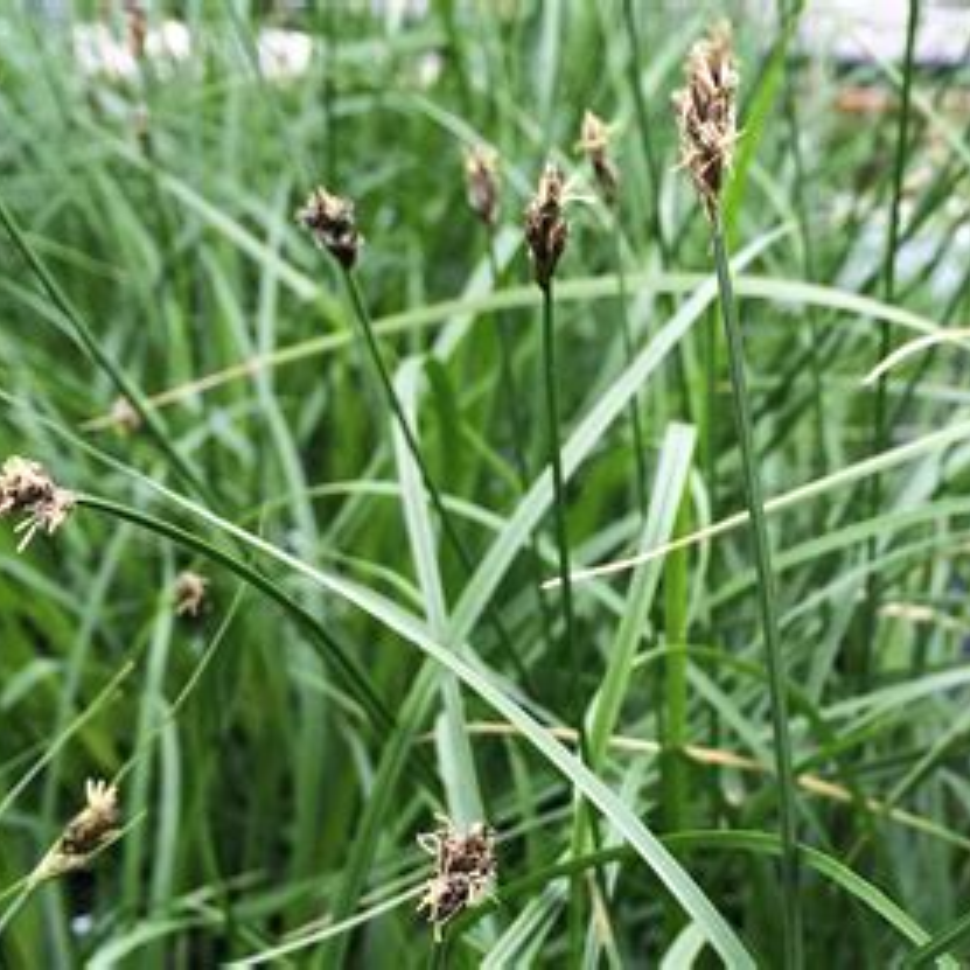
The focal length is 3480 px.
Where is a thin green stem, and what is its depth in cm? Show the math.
Position in the image: (761, 597)
Edge pixels: (712, 218), (796, 961)
Size in the image = sqrt((796 - 712)**2 + (961 - 218)**2) = 748 px
True size ~ 10.0 cm
Depth = focal length * true size / size in the image = 3480 * 10.0 / 748 = 46.5 cm
